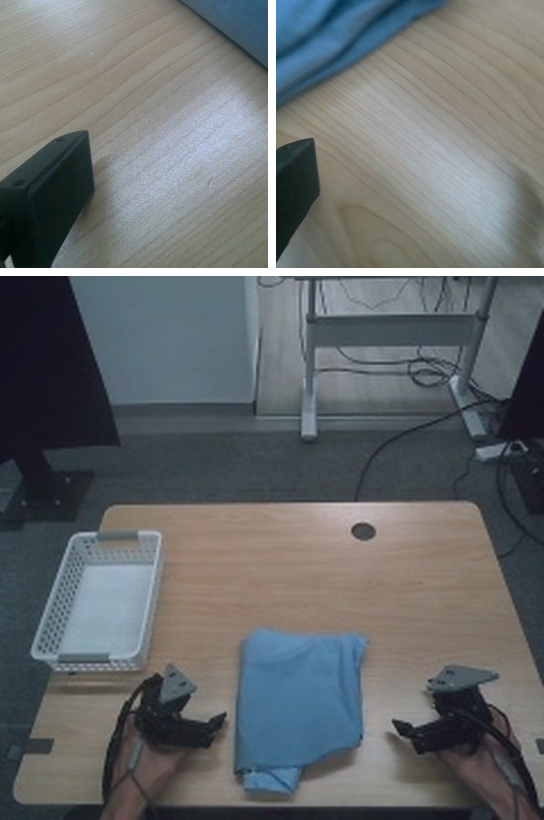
Straight-line distance, the point at (199, 174) to the point at (0, 118)? (in centimeters) Roughly is fine.
Answer: 9 centimetres
Kindly provide the distance between the point at (159, 216) and the point at (222, 109). (in centimeters) Roughly is fine.
Answer: 5 centimetres
For the log: distance between the point at (183, 229) and the point at (162, 145)? (in centimeters) Roughly is fine.
Answer: 3 centimetres
What depth would a depth sensor at the camera report for the point at (159, 216)? (in centimeters) Roughly is fine.
Answer: 10 centimetres
camera-to-point at (0, 118) minus camera-to-point at (183, 229)? (in centimeters) Roughly is fine.
Answer: 3 centimetres
